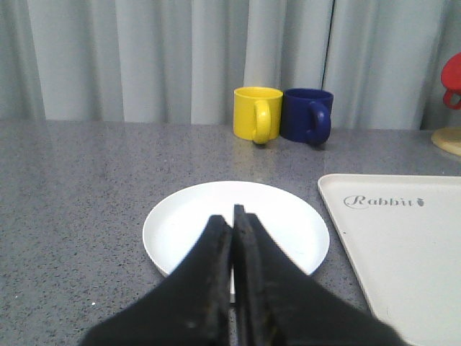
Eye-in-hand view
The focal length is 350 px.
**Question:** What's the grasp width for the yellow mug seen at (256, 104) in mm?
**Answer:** 84

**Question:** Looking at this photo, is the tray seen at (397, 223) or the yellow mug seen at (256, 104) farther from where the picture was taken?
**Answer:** yellow mug

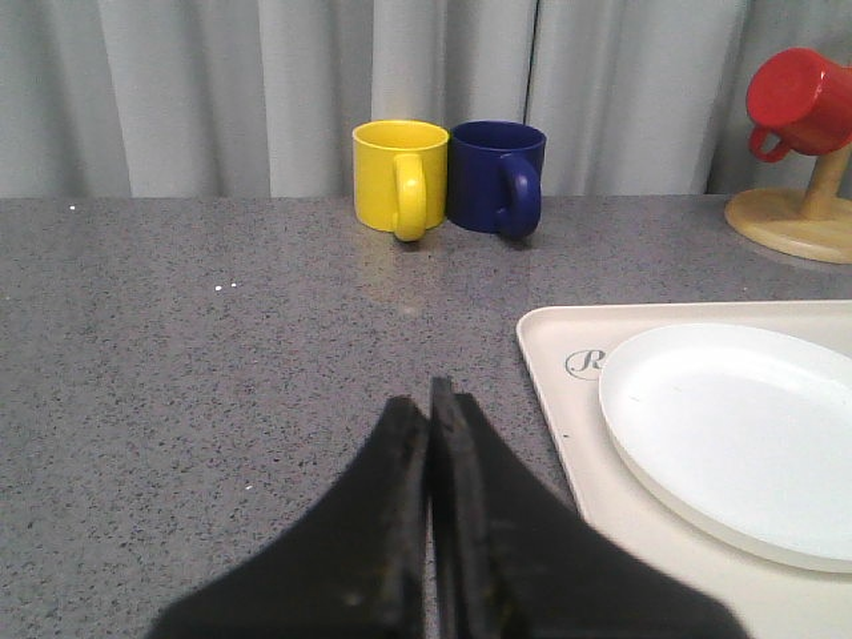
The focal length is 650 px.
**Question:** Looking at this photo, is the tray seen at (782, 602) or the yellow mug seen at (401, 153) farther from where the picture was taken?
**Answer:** yellow mug

